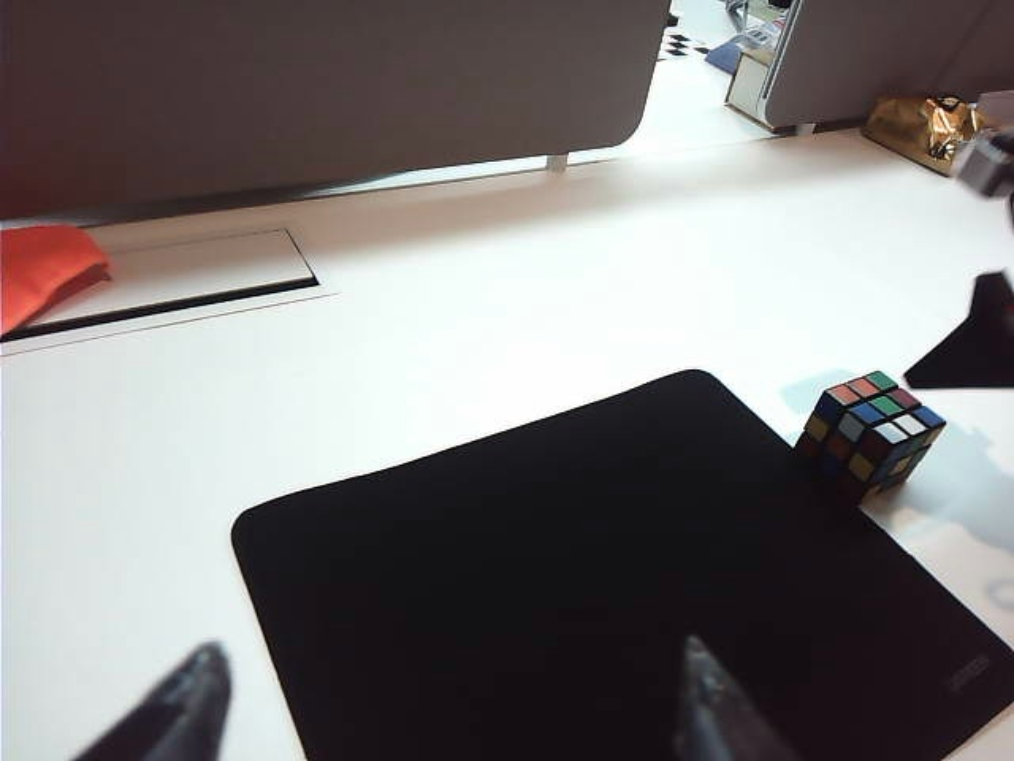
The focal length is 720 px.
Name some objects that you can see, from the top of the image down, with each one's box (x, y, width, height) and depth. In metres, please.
- gray desk divider: [0, 0, 669, 219], 0.545 m
- gray desk divider: [748, 0, 266, 127], 0.913 m
- shiny gold bag: [862, 97, 120, 79], 0.959 m
- red cloth: [0, 225, 109, 108], 0.527 m
- black mat: [233, 371, 781, 390], 0.400 m
- rubik's cube: [795, 371, 151, 130], 0.460 m

